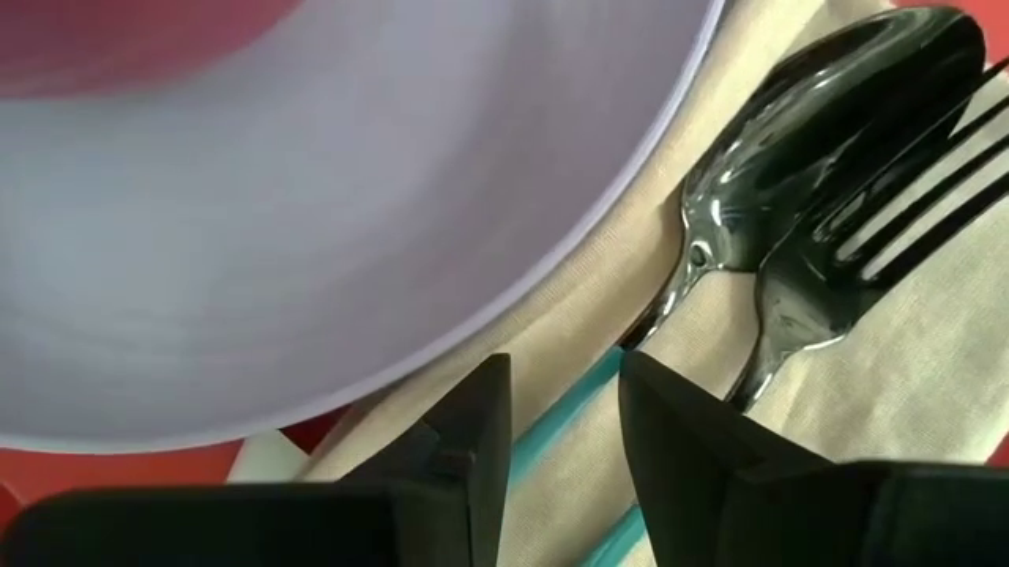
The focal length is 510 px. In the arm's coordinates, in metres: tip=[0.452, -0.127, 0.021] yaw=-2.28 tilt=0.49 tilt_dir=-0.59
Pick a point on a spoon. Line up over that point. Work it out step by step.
Spoon: pixel (800, 136)
Where the gripper would land: (564, 370)
Offset right in the image ≈ 0.051 m
Offset up in the image ≈ 0.049 m
Image right, in the arm's axes = (cos(yaw), sin(yaw)) = (cos(-2.28), sin(-2.28)) = (-0.651, -0.759)
Image up, in the arm's axes = (-sin(yaw), cos(yaw)) = (0.759, -0.651)
Move = offset right × image right + offset up × image up = 0.051 × (-0.651, -0.759) + 0.049 × (0.759, -0.651) = (0.004, -0.071) m
Target = tip + move = (0.452, -0.127) + (0.004, -0.071) = (0.456, -0.198) m
Length of the move = √(0.004² + (-0.071)²) = 0.071 m
Lined up before the move (within 0.02 m)? 0.071 ≥ 0.02, so no
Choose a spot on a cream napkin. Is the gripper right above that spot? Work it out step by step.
Cream napkin: pixel (899, 394)
Where the gripper would land: (564, 370)
Offset right in the image ≈ 0.075 m
Offset up in the image ≈ -0.005 m
Image right, in the arm's axes = (cos(yaw), sin(yaw)) = (cos(-2.28), sin(-2.28)) = (-0.651, -0.759)
Image up, in the arm's axes = (-sin(yaw), cos(yaw)) = (0.759, -0.651)
Move = offset right × image right + offset up × image up = 0.075 × (-0.651, -0.759) + (-0.005) × (0.759, -0.651) = (-0.053, -0.054) m
Target = tip + move = (0.452, -0.127) + (-0.053, -0.054) = (0.399, -0.181) m
Length of the move = √((-0.053)² + (-0.054)²) = 0.076 m
Lined up (within 0.02 m)? 0.076 ≥ 0.02, so no
